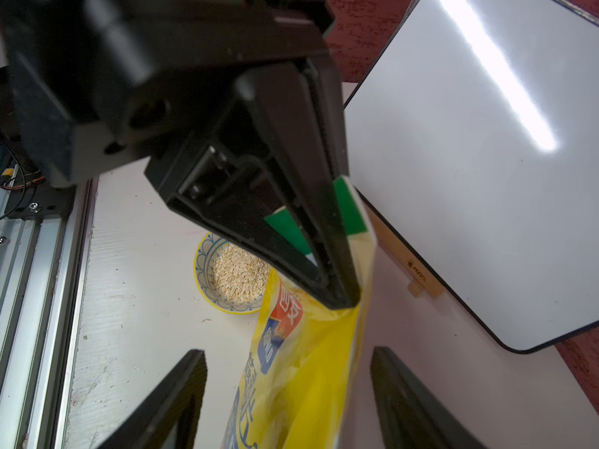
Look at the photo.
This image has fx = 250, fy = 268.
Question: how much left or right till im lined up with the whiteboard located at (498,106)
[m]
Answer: Right: 0.259 meters

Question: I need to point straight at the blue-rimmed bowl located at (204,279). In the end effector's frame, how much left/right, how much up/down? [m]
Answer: Left: 0.106 meters / down: 0.119 meters

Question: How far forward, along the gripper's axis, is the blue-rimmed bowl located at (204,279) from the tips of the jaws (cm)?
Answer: Around 19.2 centimeters

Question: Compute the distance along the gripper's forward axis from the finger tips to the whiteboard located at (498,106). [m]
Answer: Around 0.275 meters

